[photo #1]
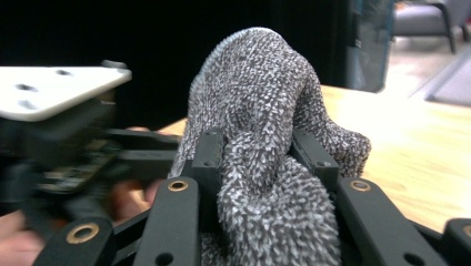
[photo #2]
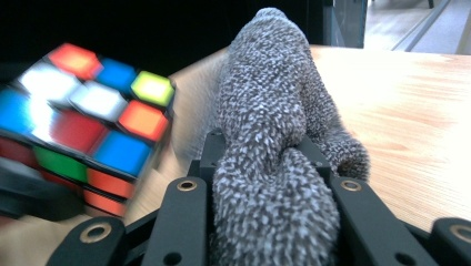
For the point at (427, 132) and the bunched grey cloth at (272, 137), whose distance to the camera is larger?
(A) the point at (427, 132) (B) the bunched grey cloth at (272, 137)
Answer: A
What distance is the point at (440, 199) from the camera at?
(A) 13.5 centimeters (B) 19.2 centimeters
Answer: B
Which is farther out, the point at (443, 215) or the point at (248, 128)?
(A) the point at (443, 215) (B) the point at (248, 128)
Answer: A
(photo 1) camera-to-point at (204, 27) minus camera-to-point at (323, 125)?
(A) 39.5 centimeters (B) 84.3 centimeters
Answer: B
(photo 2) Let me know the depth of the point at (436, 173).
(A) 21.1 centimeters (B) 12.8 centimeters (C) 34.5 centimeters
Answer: A
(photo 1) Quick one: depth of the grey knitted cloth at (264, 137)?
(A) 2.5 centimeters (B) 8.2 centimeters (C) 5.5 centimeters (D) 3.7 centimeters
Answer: B
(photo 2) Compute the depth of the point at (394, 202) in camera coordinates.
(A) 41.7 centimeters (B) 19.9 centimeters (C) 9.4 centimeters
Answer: B
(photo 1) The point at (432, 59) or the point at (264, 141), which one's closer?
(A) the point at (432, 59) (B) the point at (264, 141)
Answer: B
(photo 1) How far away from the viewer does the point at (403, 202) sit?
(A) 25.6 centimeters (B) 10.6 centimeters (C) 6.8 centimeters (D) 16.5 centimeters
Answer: A
